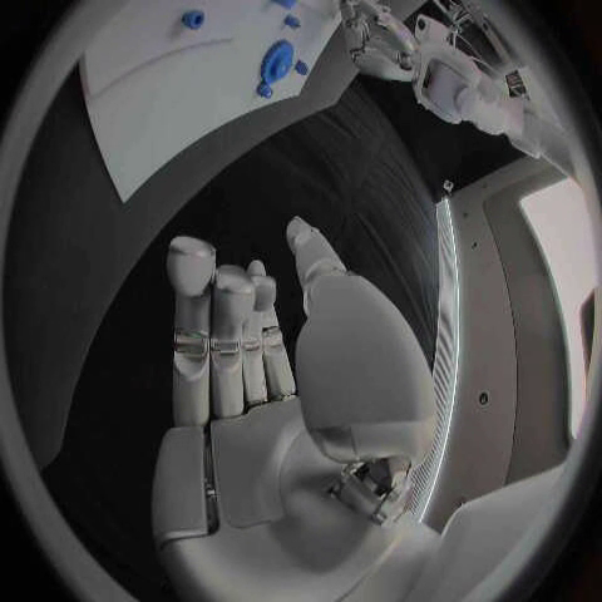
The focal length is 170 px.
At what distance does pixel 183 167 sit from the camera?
189 millimetres

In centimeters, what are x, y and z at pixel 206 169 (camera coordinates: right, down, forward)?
(-16.3, -19.0, 24.7)

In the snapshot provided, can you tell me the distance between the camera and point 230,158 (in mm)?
288

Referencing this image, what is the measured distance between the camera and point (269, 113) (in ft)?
0.89

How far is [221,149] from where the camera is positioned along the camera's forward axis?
24.2 cm

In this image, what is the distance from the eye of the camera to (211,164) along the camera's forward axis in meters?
0.25

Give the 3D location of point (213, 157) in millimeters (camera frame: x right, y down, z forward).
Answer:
(-146, -204, 239)

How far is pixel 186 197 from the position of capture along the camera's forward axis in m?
0.25

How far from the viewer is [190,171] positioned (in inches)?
8.21

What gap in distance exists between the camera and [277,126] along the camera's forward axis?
348 mm

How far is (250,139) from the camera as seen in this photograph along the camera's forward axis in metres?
0.30
